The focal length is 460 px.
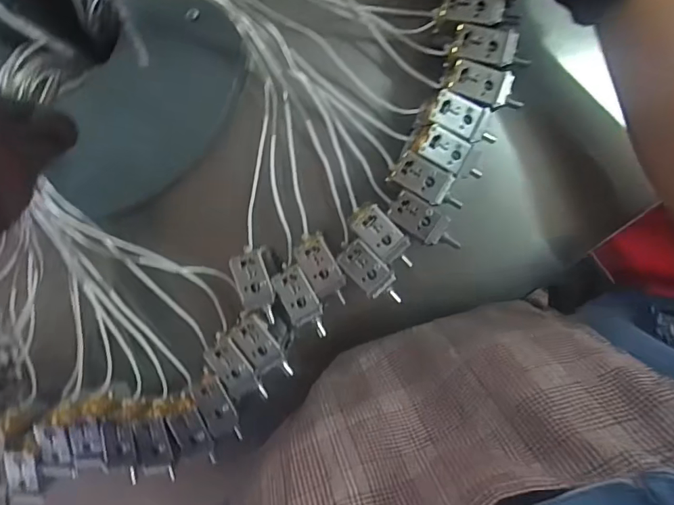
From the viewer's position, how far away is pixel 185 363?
1.207 ft

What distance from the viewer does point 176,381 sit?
368 millimetres

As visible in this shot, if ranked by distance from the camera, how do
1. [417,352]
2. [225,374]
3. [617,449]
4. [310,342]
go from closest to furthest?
[617,449] < [417,352] < [225,374] < [310,342]

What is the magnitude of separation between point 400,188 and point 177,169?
187 millimetres

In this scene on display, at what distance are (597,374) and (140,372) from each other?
1.056 feet

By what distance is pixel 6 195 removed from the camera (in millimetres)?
265

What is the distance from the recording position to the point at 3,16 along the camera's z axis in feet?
1.18

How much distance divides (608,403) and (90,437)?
32.2cm

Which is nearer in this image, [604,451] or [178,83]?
[604,451]

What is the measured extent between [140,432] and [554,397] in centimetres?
26.7

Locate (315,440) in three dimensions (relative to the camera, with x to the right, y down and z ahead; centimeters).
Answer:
(-1.2, 10.3, 26.0)

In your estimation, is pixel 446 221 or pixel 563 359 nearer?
pixel 563 359

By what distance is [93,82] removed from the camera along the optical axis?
358 millimetres

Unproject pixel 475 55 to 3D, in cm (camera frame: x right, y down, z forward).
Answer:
(9.1, -13.0, 30.1)

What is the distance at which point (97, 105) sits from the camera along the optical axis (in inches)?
14.14

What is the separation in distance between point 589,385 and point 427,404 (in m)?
0.08

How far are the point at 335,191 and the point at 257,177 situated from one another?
0.204 ft

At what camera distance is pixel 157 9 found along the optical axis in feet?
1.16

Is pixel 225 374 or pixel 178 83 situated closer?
pixel 225 374

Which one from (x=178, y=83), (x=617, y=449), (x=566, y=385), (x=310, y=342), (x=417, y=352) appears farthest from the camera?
(x=310, y=342)

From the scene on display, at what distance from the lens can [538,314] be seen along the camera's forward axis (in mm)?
297

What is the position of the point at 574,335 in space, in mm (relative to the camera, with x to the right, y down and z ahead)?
(130, 45, 260)

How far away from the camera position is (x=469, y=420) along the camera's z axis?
0.24 metres
